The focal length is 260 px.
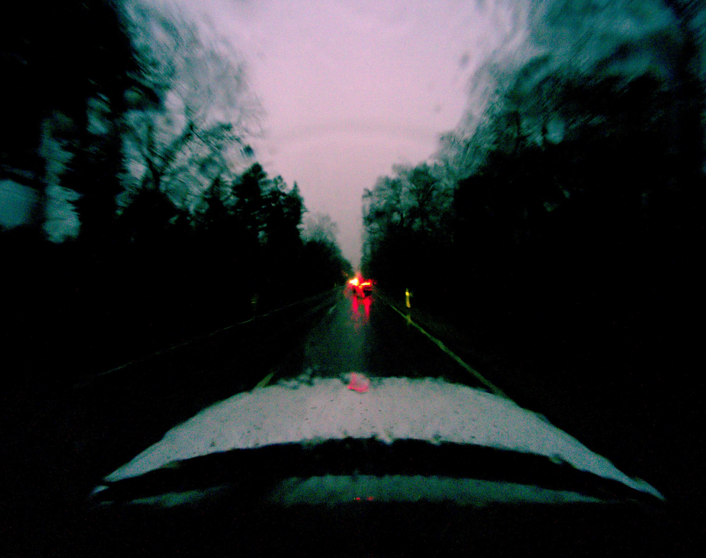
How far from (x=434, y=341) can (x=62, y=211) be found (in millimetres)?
14971

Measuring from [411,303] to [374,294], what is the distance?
44.4ft

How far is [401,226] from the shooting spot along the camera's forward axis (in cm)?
3926

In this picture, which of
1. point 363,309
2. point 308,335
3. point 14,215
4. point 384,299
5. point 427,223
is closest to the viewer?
point 308,335

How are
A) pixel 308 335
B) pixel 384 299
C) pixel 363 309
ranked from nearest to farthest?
pixel 308 335, pixel 384 299, pixel 363 309

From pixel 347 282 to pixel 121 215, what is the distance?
711 inches

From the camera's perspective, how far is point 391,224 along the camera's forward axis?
134ft

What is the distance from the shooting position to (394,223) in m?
40.9

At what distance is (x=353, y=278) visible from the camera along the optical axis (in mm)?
27801

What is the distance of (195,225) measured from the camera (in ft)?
88.3

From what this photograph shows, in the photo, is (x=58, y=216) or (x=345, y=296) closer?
(x=58, y=216)

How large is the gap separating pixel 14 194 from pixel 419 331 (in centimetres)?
1603

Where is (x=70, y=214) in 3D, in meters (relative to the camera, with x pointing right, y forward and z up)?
(-11.80, 10.86, 2.58)

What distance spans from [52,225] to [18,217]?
3.14 feet

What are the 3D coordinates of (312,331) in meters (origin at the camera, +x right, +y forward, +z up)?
(-1.34, 7.85, -1.57)

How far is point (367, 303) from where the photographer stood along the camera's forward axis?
27.7m

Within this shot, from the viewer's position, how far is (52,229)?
10746 millimetres

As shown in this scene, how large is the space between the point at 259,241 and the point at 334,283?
3086cm

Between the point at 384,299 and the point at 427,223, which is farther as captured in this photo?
the point at 427,223

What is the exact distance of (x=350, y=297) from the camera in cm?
2767

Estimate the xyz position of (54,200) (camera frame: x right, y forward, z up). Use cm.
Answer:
(-1209, 1054, 303)

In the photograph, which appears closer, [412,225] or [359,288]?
[359,288]

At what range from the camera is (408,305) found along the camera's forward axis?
14393 mm
